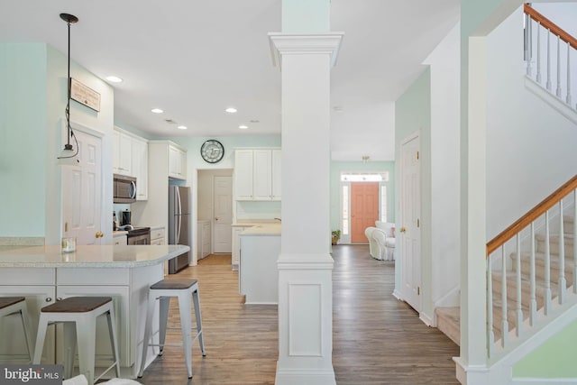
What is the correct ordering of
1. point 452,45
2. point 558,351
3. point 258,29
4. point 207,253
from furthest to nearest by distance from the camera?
point 207,253 > point 452,45 > point 258,29 > point 558,351

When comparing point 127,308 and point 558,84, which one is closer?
point 127,308

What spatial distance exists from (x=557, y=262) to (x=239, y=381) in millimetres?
2524

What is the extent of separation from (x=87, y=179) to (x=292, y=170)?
2596mm

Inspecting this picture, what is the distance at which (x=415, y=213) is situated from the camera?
3.98 m

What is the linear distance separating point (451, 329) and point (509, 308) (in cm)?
57

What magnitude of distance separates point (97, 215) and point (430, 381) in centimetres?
362

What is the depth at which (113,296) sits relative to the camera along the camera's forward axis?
7.75ft

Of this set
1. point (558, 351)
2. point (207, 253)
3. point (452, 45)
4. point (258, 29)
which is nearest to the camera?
point (558, 351)

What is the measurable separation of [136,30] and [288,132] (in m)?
1.67

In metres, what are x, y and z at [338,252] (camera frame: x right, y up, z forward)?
(1.33, -1.58, 9.11)

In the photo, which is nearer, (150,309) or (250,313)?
(150,309)

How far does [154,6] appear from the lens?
2.49 meters

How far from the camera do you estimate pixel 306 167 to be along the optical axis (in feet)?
7.38

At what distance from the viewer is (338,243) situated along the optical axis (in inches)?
424

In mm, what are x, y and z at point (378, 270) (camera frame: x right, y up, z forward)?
(1720, -1486, 6578)

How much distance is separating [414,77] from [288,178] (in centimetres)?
244

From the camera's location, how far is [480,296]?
2.25 meters

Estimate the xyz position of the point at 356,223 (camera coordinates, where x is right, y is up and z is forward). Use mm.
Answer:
(2157, -972, 10875)

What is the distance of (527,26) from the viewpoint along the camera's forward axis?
3.36m

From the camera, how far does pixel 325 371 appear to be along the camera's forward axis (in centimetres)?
221

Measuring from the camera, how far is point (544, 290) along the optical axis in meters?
2.26

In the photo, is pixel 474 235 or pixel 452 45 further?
pixel 452 45
